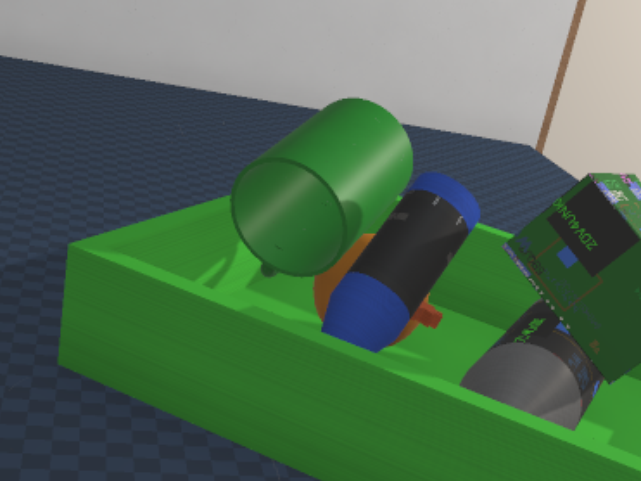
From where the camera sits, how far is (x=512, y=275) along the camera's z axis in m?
0.73

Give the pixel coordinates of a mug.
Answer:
(301, 206)

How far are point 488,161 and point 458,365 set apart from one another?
0.71m

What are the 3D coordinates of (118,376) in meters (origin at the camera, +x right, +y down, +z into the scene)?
(-0.114, 0.077, 0.545)

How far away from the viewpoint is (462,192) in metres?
0.56

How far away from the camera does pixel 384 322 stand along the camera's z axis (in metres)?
0.53

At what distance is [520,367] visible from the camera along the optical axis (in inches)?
20.27

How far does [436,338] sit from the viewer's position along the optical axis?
2.288ft

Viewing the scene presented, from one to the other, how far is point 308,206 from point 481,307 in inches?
6.67

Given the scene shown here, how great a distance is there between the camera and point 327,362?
48.0 cm

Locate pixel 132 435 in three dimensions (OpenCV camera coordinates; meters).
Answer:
(-0.100, 0.104, 0.511)

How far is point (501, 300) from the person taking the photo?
0.73 meters

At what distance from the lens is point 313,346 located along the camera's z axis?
482mm

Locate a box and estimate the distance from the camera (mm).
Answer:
(614, 270), 518 mm

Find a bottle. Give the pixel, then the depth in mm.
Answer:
(401, 263), 539 mm
